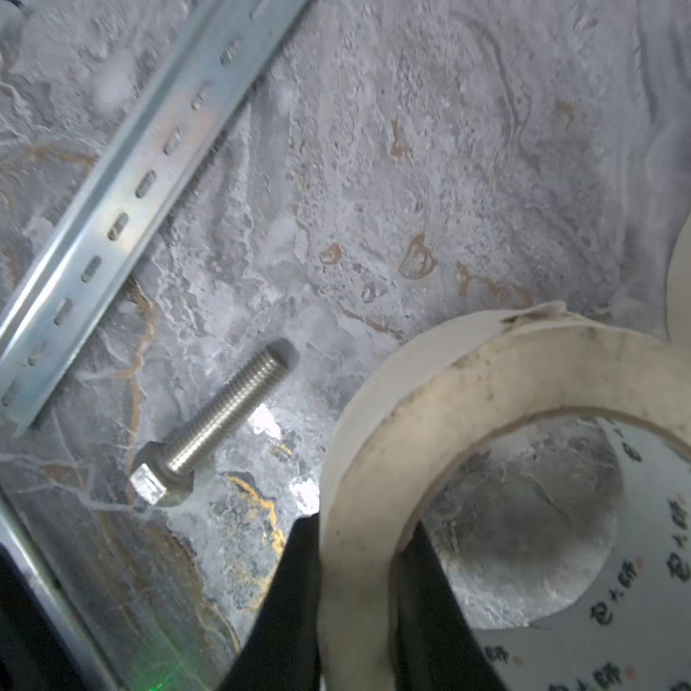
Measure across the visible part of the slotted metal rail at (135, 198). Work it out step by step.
Physical span ≈ 3.4 cm
Opposite edges: (92, 170), (164, 218)
Span in the image = √((164 − 92)² + (218 − 170)²) = 87 px
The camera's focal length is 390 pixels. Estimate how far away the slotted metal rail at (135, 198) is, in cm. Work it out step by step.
Depth = focal length × physical span ÷ span in the image = 390 × 3.4 ÷ 87 = 15.2 cm
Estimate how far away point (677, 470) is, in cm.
8.7
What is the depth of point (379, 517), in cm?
7.3
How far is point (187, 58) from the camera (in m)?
0.151
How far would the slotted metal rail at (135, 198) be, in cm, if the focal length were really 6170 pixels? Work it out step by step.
Depth = focal length × physical span ÷ span in the image = 6170 × 3.4 ÷ 87 = 241.1 cm
